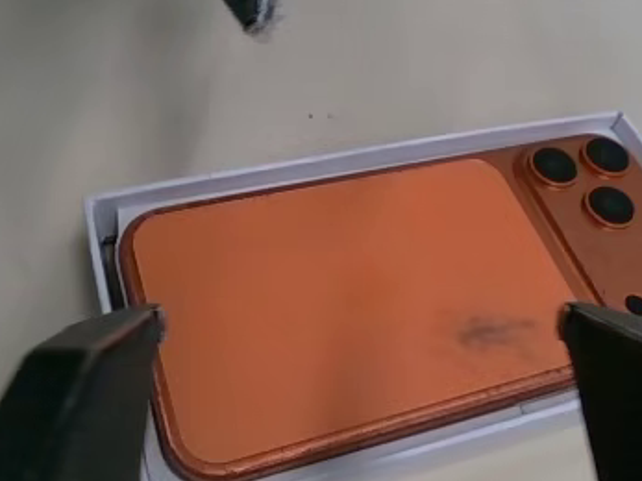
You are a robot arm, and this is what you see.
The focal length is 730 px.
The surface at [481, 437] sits 20 cm from the camera.
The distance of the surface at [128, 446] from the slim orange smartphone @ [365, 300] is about 12 cm.
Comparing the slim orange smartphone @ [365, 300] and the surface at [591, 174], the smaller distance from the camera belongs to the slim orange smartphone @ [365, 300].
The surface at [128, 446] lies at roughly 8 cm from the camera.
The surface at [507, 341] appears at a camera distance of 20 cm.
